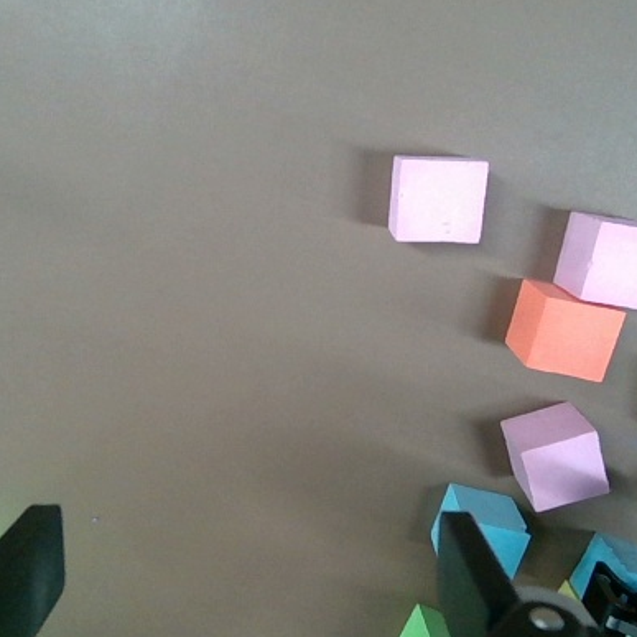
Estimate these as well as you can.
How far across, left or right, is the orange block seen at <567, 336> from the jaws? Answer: Right by 0.224m.
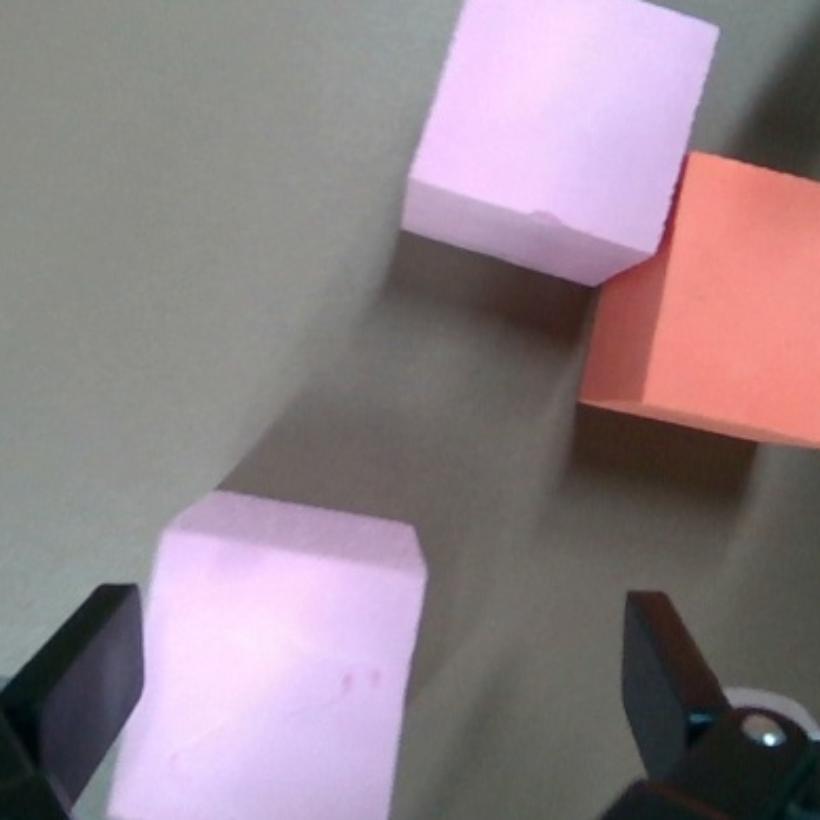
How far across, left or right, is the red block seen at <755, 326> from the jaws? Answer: Right by 0.086m.
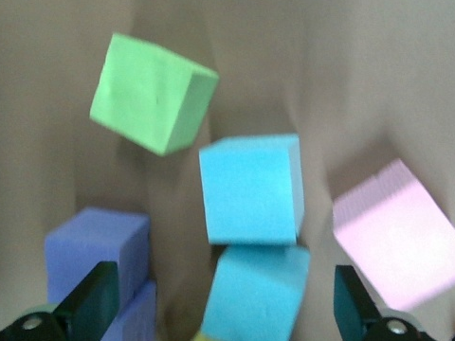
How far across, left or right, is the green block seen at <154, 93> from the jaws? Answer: Left by 0.053m.
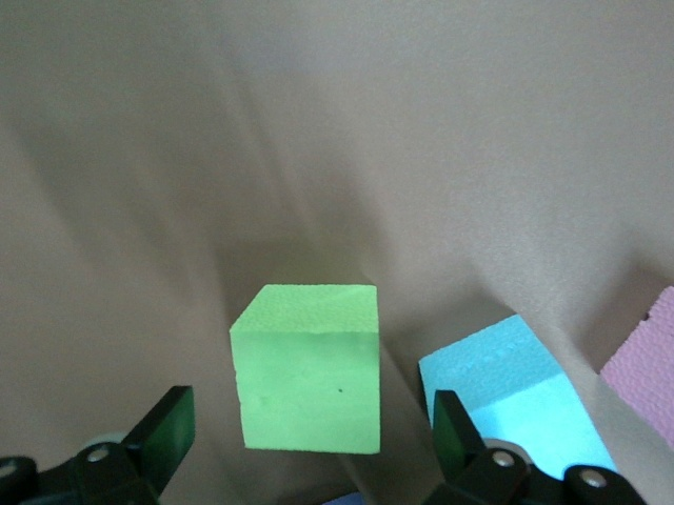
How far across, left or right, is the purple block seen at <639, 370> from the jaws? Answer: Right by 0.157m.
